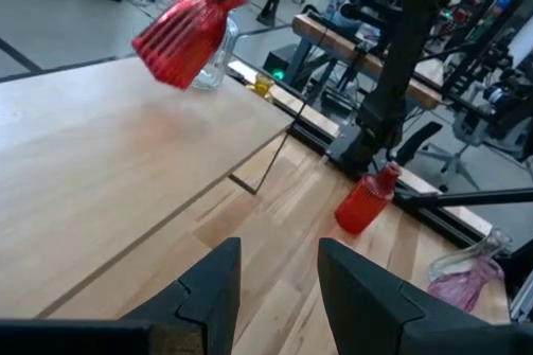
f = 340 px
For my lab report, what is the width of the red vase near column 368, row 200?
[a] 0.027 meters
[b] 0.056 meters
=> b
Let me know the length of the red vase near column 368, row 200.
[a] 0.134 meters
[b] 0.073 meters
=> a
Please report the distance between the lens and the red vase near column 368, row 200.
[a] 1.950 meters
[b] 1.029 meters
[c] 0.544 meters
[d] 3.692 meters
=> c
